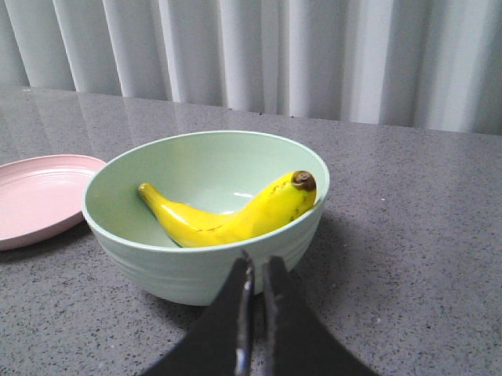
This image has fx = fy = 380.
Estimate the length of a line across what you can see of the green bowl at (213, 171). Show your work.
Real size ≈ 16.7 cm
Opposite edges: (99, 242), (328, 187)
Size in the image = √((328 - 99)² + (242 - 187)²) = 236 px
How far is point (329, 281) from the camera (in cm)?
33.9
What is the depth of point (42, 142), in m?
0.67
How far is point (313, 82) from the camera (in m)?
0.70
